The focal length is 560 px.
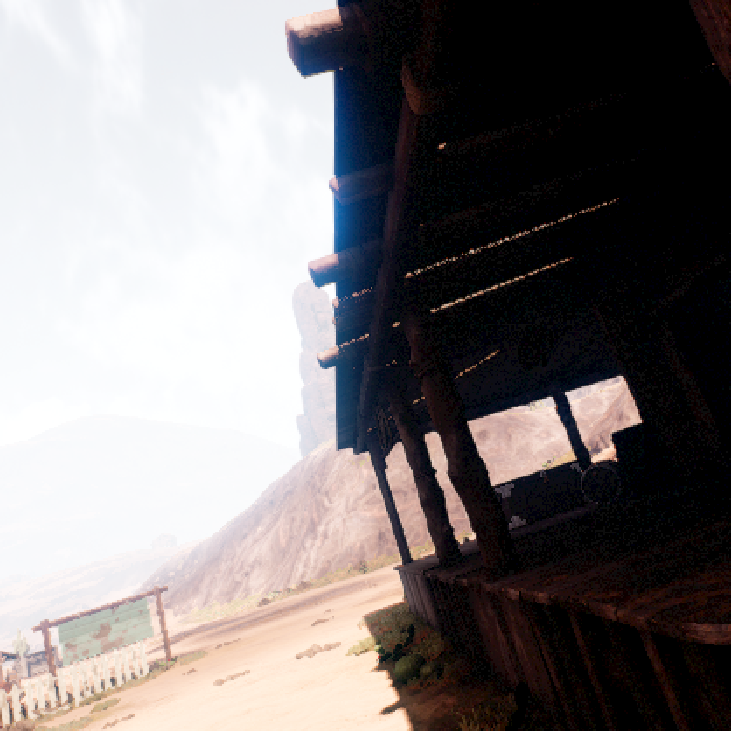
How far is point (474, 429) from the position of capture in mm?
46451

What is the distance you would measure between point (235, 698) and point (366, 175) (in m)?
8.28

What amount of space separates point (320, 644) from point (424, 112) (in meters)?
10.9

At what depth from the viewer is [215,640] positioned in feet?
67.6

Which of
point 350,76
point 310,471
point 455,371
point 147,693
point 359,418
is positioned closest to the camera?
point 350,76

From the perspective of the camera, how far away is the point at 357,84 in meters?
2.87

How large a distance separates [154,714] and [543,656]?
8.69 m

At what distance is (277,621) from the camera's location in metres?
20.2

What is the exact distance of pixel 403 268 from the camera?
4.28 metres

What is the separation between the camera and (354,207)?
12.7 ft

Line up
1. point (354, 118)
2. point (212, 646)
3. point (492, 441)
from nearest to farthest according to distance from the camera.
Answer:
1. point (354, 118)
2. point (212, 646)
3. point (492, 441)

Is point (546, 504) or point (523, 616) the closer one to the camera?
point (523, 616)

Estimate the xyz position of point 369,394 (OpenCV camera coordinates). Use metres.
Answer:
(0.08, 0.40, 7.52)

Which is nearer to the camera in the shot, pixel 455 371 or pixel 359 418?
pixel 359 418

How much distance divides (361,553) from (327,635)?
3021 cm

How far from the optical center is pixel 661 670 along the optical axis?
2.09m

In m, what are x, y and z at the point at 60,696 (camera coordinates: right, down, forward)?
(-7.94, 8.72, 15.00)

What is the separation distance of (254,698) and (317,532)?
130 ft

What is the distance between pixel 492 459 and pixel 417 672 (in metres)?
37.9

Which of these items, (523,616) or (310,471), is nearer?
(523,616)

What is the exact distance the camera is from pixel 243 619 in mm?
28261

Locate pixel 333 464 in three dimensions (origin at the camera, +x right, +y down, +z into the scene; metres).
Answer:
(-3.21, 10.50, 58.82)

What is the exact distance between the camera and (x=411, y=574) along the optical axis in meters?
9.13
